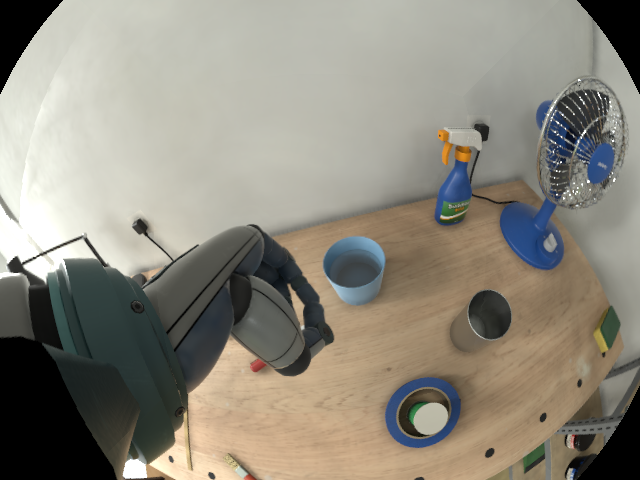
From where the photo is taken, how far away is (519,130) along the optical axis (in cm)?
32.9

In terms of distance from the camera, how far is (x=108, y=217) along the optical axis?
39.9 centimetres

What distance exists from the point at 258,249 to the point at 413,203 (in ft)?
1.57

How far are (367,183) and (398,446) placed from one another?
501 millimetres

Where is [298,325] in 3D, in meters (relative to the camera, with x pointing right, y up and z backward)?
(-0.010, -0.040, -0.093)

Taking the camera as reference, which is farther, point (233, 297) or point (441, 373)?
point (441, 373)

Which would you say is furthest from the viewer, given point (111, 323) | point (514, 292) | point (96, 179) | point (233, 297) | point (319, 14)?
point (96, 179)

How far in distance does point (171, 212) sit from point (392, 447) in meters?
0.65

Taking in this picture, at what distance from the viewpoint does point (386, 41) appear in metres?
0.23

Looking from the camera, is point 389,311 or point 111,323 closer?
point 111,323

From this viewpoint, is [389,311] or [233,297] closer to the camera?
[233,297]

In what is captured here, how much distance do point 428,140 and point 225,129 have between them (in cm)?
40.3

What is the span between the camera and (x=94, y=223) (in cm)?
39.8

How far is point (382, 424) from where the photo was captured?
0.22 m

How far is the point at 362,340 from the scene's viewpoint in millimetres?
322

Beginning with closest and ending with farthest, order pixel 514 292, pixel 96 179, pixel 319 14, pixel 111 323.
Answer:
pixel 111 323
pixel 319 14
pixel 514 292
pixel 96 179

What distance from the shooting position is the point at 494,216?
0.40m

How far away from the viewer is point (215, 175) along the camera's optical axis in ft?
1.27

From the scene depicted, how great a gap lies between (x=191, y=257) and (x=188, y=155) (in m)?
0.39

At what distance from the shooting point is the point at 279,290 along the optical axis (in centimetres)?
14.9

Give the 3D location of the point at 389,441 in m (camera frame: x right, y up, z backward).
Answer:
(0.103, -0.298, -0.200)

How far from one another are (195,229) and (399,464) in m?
0.65

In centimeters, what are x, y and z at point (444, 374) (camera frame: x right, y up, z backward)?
(19.6, -21.1, -24.5)
